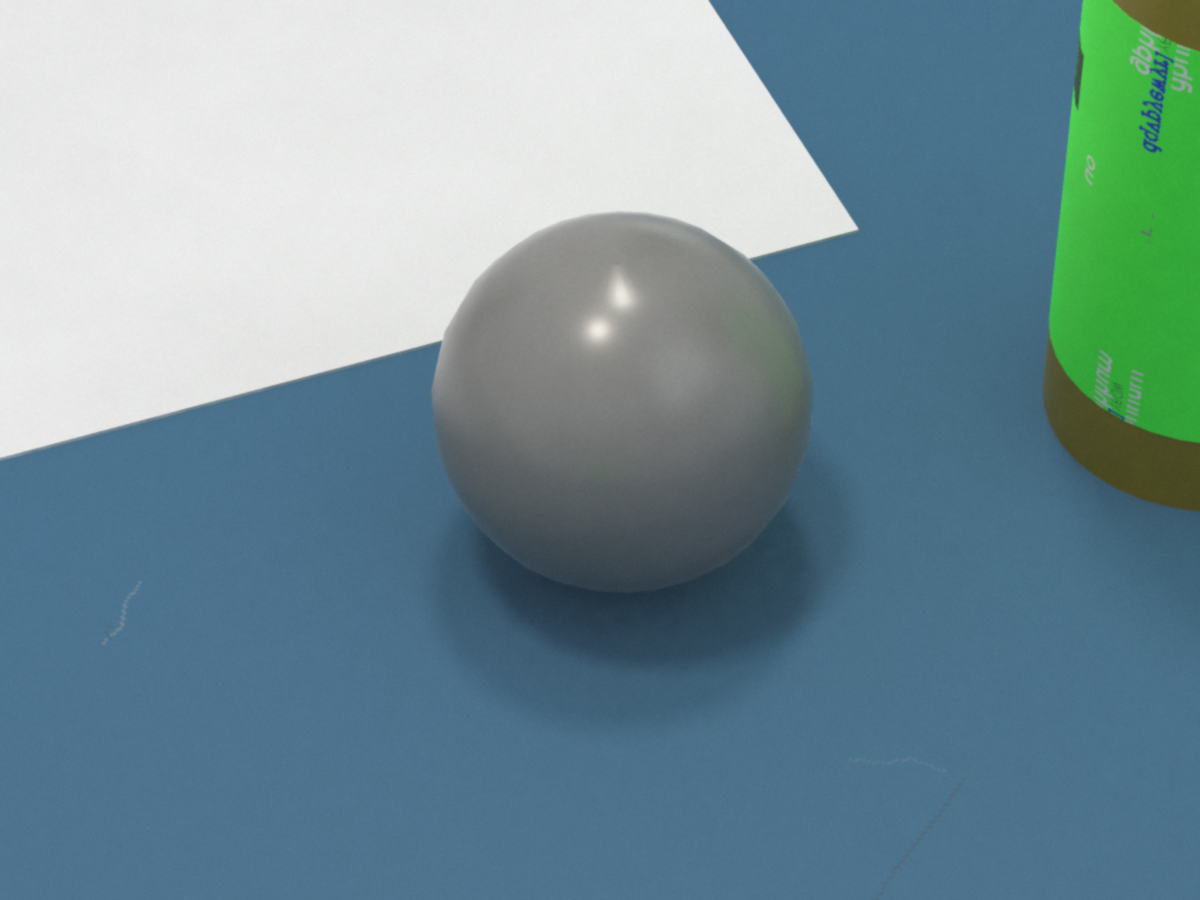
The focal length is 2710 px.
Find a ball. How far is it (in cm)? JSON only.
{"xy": [622, 402], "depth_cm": 37.6}
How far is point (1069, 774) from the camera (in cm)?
38.8
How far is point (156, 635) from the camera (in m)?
0.413
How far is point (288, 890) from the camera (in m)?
0.379
